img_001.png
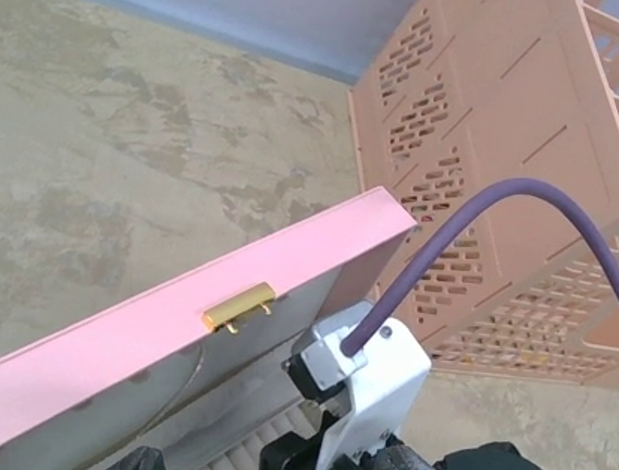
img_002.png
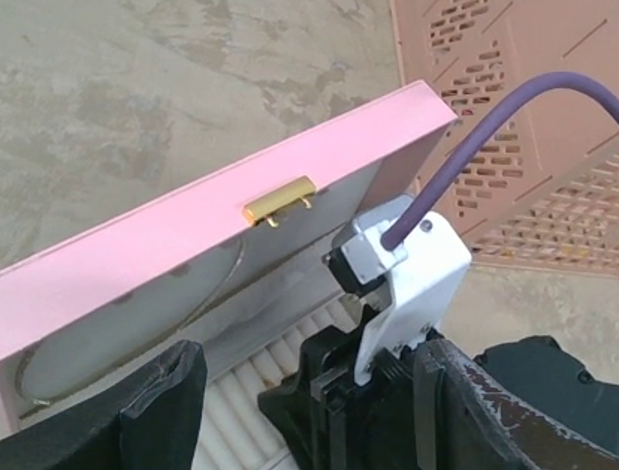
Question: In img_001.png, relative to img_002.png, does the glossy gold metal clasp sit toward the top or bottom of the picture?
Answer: Bottom.

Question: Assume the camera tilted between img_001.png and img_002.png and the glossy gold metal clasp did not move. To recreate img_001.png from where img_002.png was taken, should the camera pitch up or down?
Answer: Up.

